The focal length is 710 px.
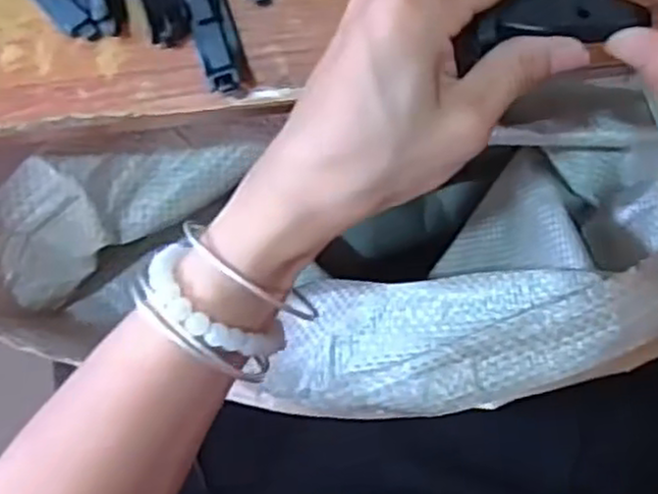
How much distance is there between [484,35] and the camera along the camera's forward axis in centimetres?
23.3

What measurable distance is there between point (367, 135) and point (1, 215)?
257 mm

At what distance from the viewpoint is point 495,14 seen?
0.232 meters

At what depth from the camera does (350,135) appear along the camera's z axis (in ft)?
0.734

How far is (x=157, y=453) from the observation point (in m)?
0.281

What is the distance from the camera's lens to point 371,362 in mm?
376

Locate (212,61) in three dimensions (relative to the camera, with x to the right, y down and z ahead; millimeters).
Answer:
(-49, -81, 313)

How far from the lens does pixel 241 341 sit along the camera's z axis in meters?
0.262

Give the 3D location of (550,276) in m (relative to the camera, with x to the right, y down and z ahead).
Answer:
(0.114, 0.015, 0.357)

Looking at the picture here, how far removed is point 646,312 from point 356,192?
0.557ft

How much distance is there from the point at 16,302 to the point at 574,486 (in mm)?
321

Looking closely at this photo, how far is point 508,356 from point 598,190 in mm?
169

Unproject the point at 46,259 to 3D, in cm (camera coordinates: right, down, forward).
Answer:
(-15.2, 0.4, 43.5)

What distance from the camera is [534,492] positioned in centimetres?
41.5

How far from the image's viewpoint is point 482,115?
0.226 meters

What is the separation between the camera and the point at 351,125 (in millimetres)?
223

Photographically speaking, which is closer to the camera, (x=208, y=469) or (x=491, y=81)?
(x=491, y=81)

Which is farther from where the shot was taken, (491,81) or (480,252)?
(480,252)

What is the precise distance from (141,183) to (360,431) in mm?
192

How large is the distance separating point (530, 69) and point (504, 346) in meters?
0.147
